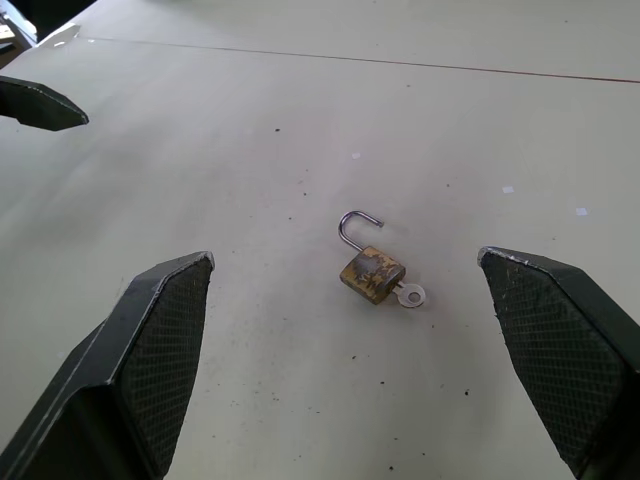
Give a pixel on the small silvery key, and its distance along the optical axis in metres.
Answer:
[410, 296], 0.175 metres

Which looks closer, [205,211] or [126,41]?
[205,211]

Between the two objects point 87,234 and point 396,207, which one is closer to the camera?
point 396,207

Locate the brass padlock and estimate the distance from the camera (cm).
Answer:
(372, 274), 18.3 cm

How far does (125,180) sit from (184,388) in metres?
0.26

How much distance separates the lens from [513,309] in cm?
8.7

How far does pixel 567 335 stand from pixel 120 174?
12.51 inches

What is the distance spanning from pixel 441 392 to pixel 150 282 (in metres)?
0.11

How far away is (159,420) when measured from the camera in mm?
66

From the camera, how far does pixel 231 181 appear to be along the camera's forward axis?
0.26m

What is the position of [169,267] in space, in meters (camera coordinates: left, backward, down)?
(0.029, -0.080, 0.006)

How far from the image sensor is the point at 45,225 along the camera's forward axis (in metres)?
0.30

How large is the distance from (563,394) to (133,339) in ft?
0.24

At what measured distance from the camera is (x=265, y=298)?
0.20 metres

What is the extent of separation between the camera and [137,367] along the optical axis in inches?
2.42

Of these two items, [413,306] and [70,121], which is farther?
[70,121]

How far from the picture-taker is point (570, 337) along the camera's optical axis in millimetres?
68

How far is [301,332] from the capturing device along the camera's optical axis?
0.601 ft

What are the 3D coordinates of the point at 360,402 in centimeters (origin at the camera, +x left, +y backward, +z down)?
(-1.8, -15.5, 6.5)
